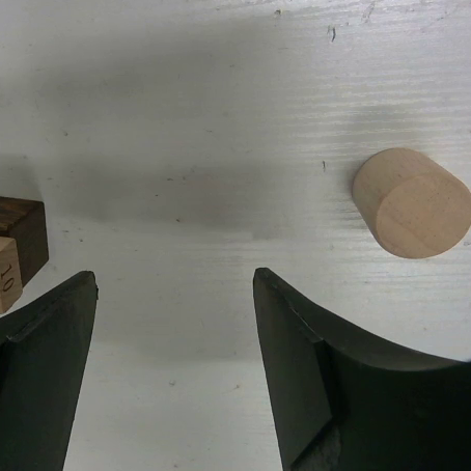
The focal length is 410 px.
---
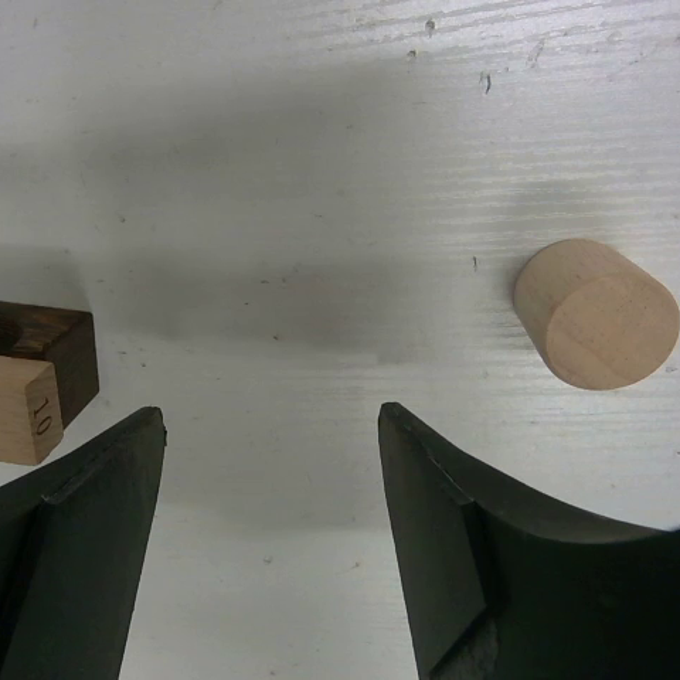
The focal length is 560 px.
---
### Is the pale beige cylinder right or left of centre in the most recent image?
right

